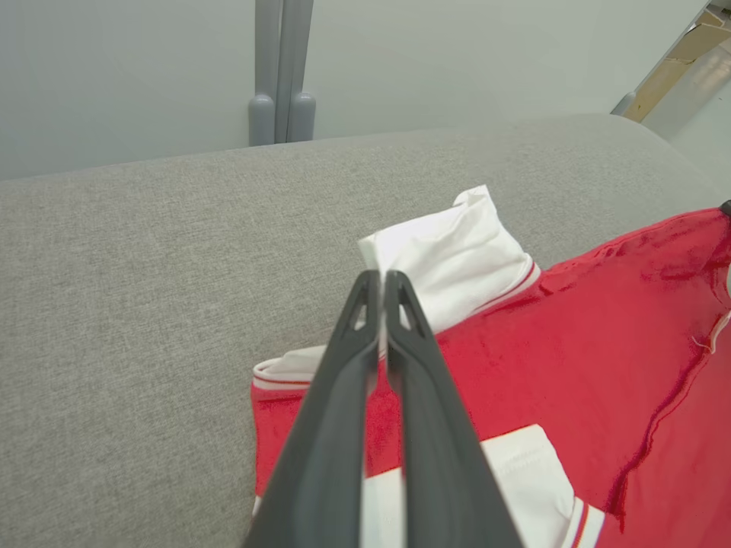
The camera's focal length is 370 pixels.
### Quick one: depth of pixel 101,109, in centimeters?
Somewhere near 46.4 cm.

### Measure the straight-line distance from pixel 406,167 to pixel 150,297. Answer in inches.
It comes to 9.1 in.

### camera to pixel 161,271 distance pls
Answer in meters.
The camera is 0.219 m from pixel 161,271.

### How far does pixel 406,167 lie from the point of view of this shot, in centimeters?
It's 33.5 cm away.

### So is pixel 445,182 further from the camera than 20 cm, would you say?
Yes.

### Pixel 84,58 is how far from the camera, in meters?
0.411 m.

